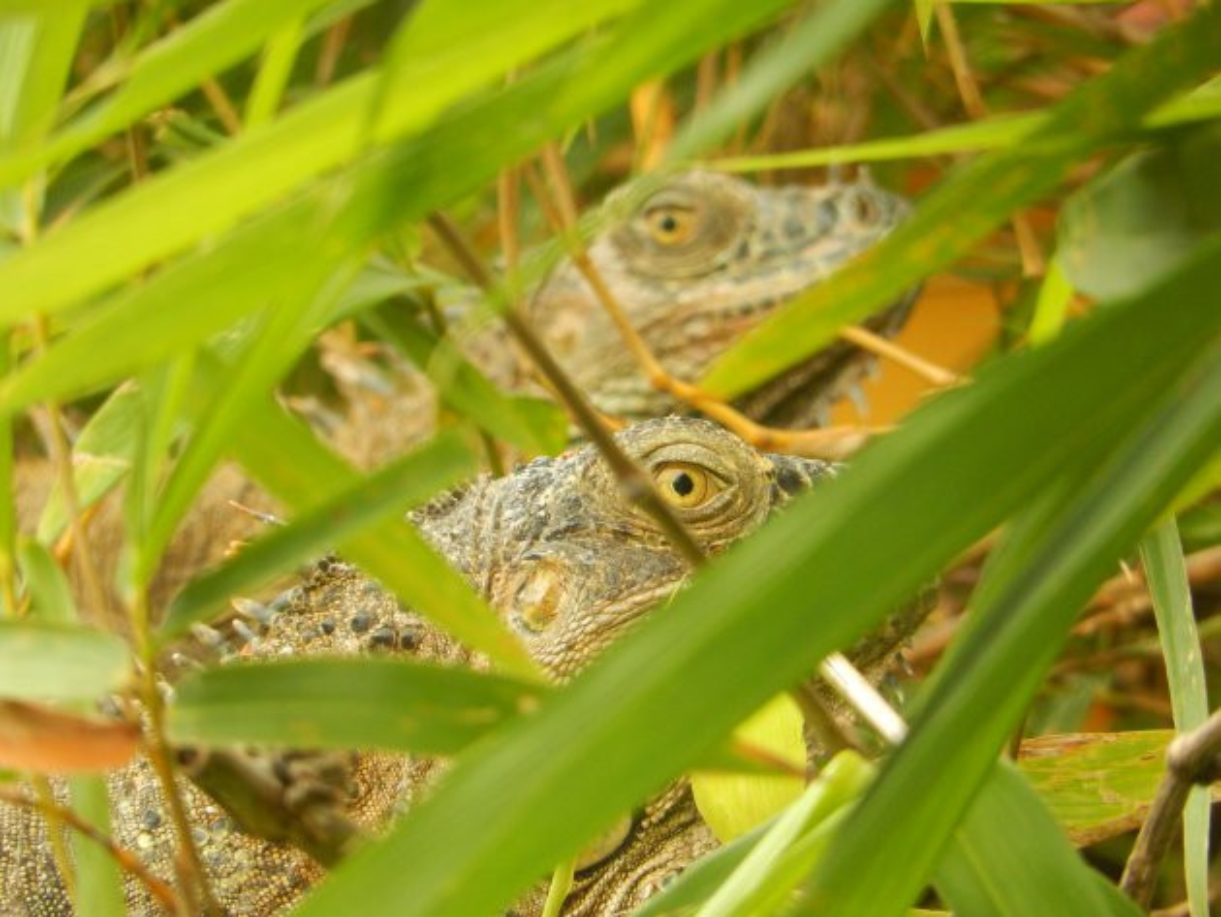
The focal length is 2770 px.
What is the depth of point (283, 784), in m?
0.458
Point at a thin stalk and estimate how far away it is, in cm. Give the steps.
Location: (572, 400)
Edges: (433, 214), (696, 567)
Apparent size = √((696 - 433)² + (567 - 214)²) = 440 px
Real size ≈ 7.2 cm
Distance from the camera = focal length · real size / apparent size = 2770 · 7.2 / 440 = 45.3 cm
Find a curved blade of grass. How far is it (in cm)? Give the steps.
Location: (345, 706)
Edges: (171, 706), (539, 698)
Apparent size = √((539 - 171)² + (706 - 698)²) = 368 px
Real size ≈ 5.8 cm
Distance from the camera = focal length · real size / apparent size = 2770 · 5.8 / 368 = 43.7 cm
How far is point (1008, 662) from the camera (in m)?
0.434
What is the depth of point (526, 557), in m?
0.637
